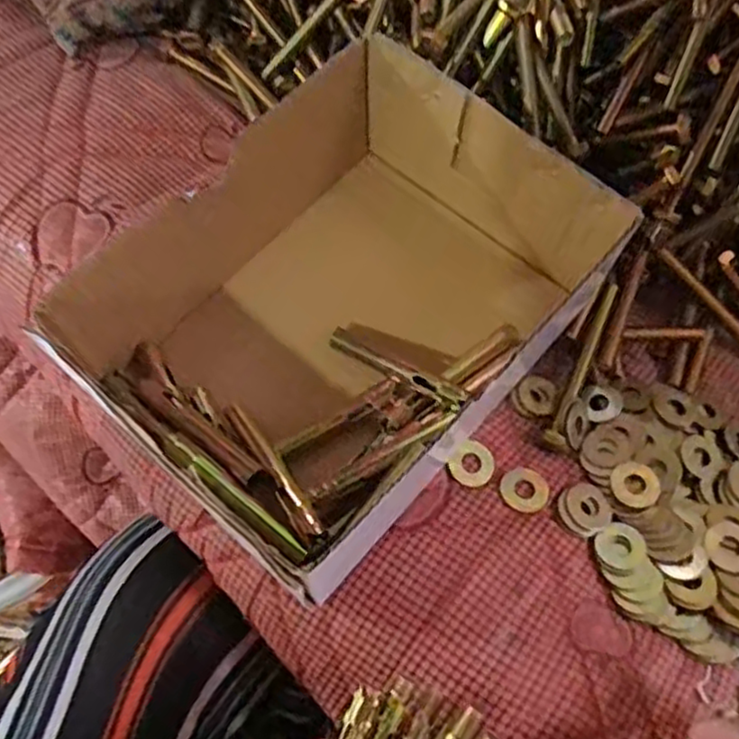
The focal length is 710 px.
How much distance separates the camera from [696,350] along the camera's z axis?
0.339m

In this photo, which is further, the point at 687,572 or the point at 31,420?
the point at 31,420

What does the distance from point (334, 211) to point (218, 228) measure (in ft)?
0.222

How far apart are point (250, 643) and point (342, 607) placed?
6.6cm

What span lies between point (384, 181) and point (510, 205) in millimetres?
68

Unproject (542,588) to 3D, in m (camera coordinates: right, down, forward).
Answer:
(0.066, 0.083, 0.269)

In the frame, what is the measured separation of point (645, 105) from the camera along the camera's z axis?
334 mm

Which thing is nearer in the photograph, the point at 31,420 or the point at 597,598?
the point at 597,598

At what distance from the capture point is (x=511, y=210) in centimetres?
31.3

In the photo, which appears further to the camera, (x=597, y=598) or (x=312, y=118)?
(x=312, y=118)

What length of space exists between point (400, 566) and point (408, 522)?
0.018m

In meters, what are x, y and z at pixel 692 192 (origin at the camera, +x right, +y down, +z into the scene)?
(0.157, -0.086, 0.343)

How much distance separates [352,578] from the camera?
0.881 ft

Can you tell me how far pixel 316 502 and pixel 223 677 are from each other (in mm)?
101

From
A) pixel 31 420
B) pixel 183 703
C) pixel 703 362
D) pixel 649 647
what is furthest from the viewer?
pixel 31 420

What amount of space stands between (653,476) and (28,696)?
27.1 cm

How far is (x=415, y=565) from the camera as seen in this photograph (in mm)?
270

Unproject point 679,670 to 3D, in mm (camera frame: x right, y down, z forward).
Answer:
(115, 111, 262)

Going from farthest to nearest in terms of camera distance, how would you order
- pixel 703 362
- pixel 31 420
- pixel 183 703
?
pixel 31 420, pixel 703 362, pixel 183 703

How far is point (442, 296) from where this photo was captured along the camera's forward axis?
349 millimetres

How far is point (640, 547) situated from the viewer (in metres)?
0.279

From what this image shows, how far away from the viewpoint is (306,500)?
10.27 inches

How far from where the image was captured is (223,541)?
286 mm
